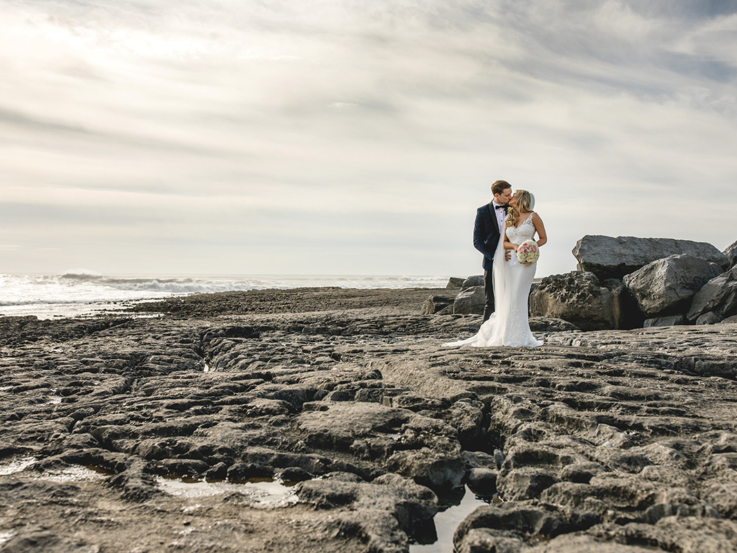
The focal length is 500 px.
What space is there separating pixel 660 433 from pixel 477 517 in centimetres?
157

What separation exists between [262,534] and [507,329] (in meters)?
5.33

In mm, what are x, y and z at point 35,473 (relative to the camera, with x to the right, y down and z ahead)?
(-2111, 1247, 3199)

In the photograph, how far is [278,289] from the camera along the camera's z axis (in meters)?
35.3

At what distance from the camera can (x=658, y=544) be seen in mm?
2110

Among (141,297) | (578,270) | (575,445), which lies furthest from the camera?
(141,297)

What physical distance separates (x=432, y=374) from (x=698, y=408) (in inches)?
85.3

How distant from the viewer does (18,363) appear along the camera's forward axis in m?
6.66

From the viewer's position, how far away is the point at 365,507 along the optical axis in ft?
8.64

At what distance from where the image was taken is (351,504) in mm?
2714

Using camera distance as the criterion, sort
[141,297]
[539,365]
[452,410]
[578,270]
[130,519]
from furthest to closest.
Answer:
1. [141,297]
2. [578,270]
3. [539,365]
4. [452,410]
5. [130,519]

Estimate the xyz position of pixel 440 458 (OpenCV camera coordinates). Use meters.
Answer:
(0.45, 1.14, 3.13)

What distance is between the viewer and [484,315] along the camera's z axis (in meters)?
8.19

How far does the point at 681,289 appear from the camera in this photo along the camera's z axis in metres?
9.69

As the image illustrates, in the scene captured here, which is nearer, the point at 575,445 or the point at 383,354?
the point at 575,445

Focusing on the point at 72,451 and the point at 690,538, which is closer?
the point at 690,538

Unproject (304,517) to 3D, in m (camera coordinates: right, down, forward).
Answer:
(-0.33, 1.25, 2.60)

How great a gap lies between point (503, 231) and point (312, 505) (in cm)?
556

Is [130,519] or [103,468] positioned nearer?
[130,519]

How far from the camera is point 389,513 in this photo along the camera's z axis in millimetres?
2542

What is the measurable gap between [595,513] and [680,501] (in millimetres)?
394

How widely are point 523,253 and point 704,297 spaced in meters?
4.96

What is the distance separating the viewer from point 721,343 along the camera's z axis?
648cm
